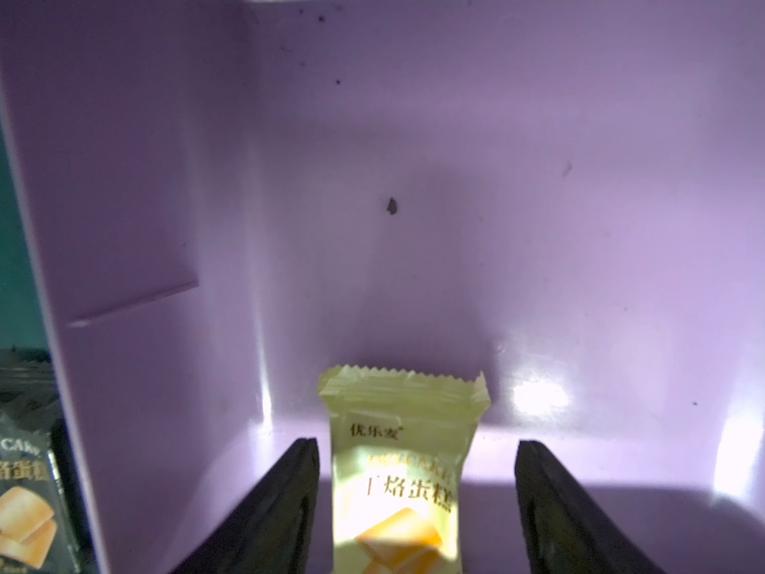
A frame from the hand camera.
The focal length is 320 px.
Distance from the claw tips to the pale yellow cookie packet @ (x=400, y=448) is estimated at 0.8 centimetres.
